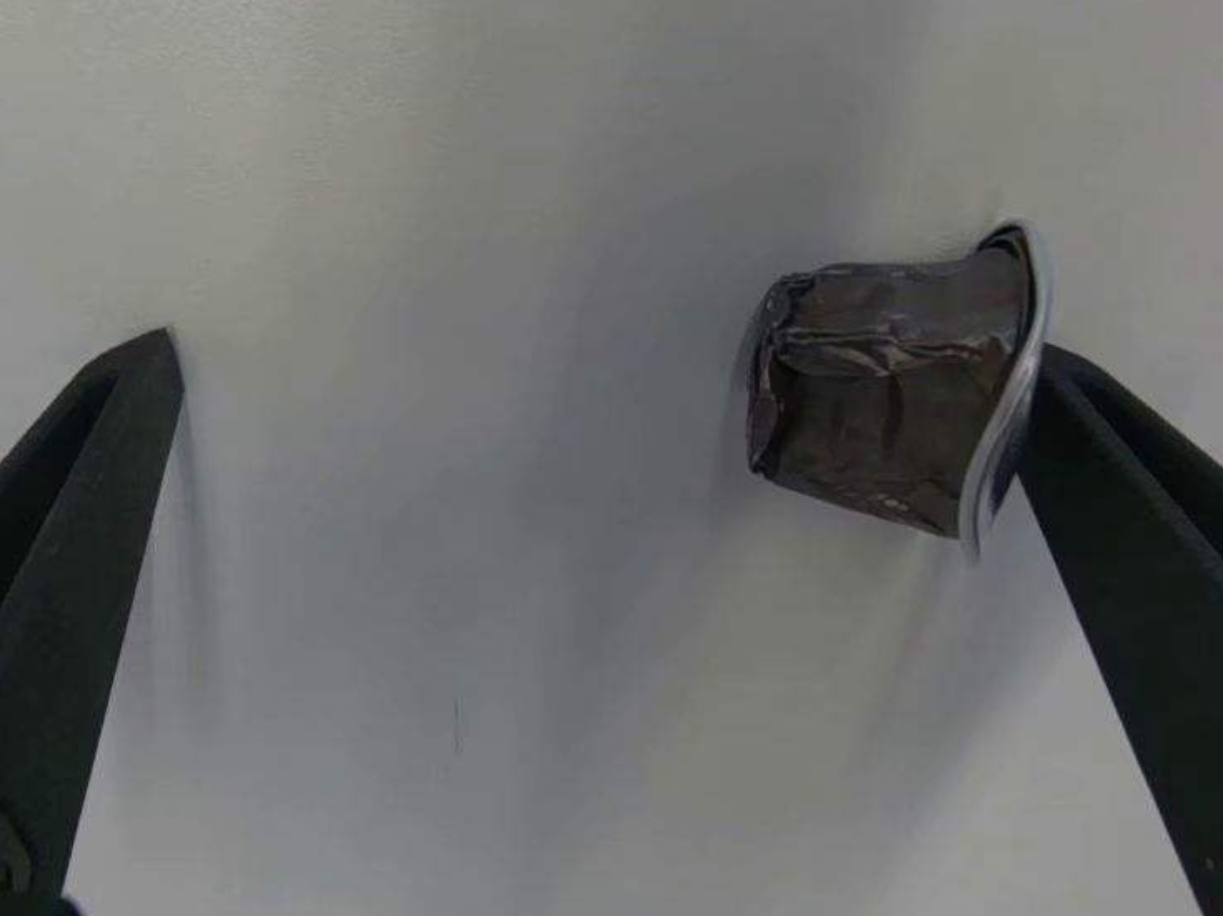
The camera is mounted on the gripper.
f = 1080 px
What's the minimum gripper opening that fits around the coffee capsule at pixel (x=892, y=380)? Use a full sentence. A grasp on the coffee capsule at pixel (x=892, y=380) requires a jaw opening of about 30 millimetres.
